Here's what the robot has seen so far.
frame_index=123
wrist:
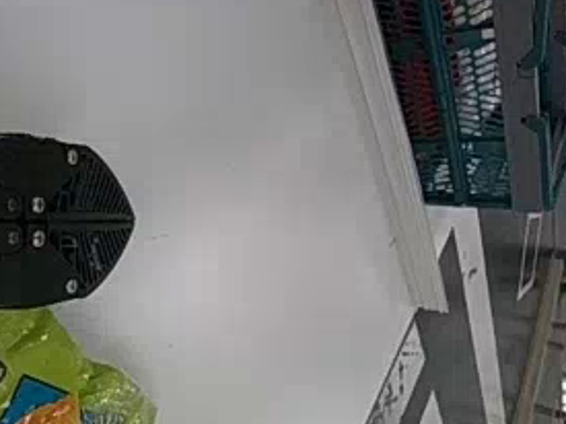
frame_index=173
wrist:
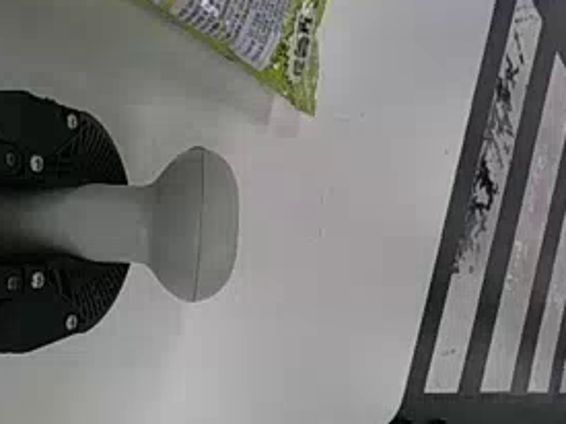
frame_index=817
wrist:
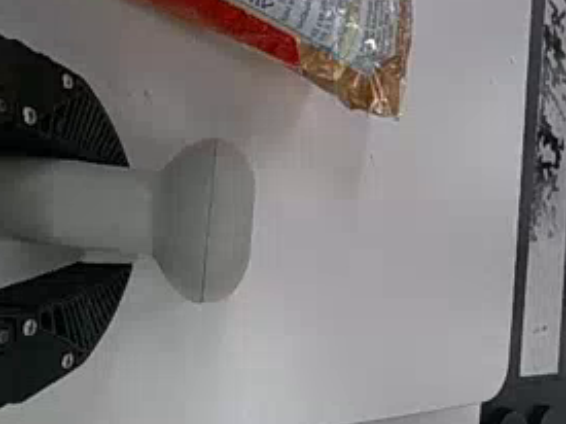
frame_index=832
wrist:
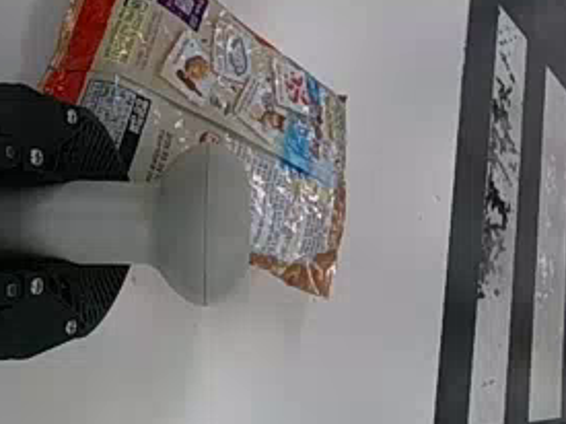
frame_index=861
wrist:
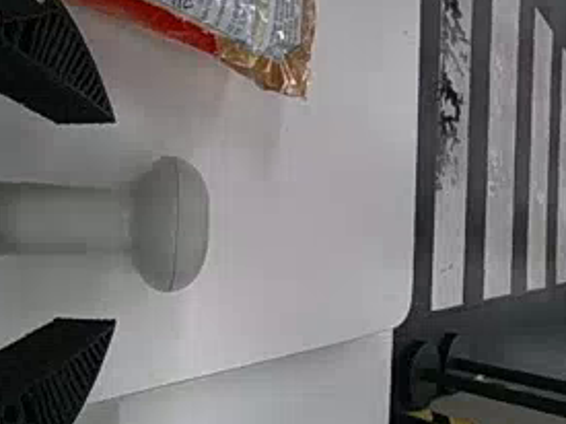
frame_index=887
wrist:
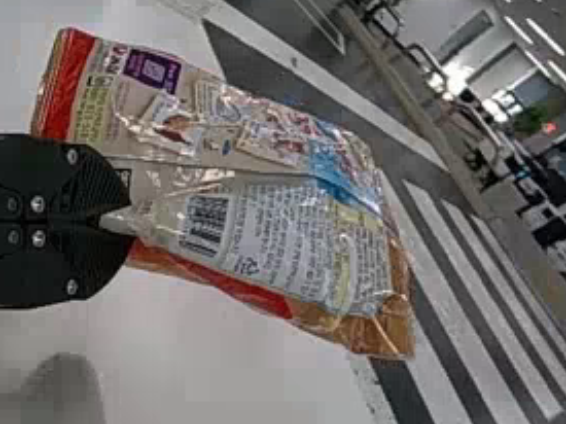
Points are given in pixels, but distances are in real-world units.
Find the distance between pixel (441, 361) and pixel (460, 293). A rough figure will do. 110 centimetres
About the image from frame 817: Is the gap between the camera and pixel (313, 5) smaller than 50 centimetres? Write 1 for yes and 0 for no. 1
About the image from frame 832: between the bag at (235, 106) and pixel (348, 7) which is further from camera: pixel (348, 7)
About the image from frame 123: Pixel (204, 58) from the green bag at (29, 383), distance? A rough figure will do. 22 centimetres
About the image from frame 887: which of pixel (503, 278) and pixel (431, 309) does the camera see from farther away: pixel (503, 278)
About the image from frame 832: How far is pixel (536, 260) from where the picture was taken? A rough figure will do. 273 centimetres
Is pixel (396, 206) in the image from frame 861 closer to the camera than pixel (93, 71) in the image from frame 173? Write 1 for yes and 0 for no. 0
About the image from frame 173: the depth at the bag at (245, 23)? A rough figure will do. 25 centimetres
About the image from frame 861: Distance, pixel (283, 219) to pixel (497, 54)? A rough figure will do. 312 centimetres
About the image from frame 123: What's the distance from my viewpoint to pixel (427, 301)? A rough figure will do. 61 centimetres
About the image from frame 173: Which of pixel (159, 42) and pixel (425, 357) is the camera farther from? pixel (425, 357)
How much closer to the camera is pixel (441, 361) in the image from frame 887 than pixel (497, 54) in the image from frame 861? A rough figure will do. 42 centimetres
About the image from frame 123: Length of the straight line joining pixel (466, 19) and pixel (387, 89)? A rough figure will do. 9 centimetres
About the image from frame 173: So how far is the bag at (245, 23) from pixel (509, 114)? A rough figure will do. 267 centimetres
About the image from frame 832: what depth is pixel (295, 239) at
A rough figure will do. 29 centimetres
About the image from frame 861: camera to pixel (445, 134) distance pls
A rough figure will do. 238 centimetres
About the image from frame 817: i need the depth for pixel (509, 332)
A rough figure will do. 43 centimetres
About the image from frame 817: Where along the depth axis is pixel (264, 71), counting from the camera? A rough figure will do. 26 centimetres
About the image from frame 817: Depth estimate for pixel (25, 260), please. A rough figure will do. 18 centimetres
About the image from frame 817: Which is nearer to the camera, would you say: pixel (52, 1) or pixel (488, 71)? pixel (52, 1)
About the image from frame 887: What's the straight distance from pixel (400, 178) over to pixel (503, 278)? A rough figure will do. 170 centimetres
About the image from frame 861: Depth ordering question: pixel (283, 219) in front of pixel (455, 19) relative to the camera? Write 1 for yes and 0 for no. 1
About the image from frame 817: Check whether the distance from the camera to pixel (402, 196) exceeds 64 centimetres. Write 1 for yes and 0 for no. 0
